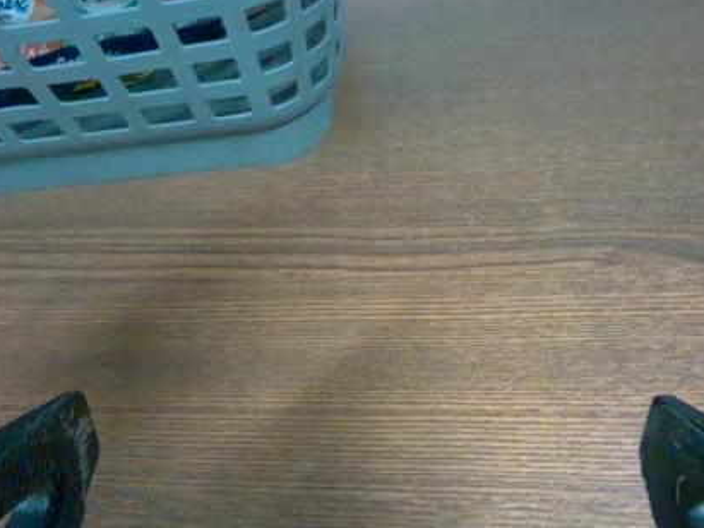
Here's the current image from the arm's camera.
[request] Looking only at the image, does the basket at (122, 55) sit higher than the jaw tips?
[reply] Yes.
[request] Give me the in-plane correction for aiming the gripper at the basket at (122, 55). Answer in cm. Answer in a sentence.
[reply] That's 12 centimetres left and 3 centimetres up.
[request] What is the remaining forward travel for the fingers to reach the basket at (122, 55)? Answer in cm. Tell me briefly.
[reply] 19 centimetres more.
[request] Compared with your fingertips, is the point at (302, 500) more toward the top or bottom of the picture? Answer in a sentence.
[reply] The point at (302, 500) is closer to the bottom edge than the fingertips.
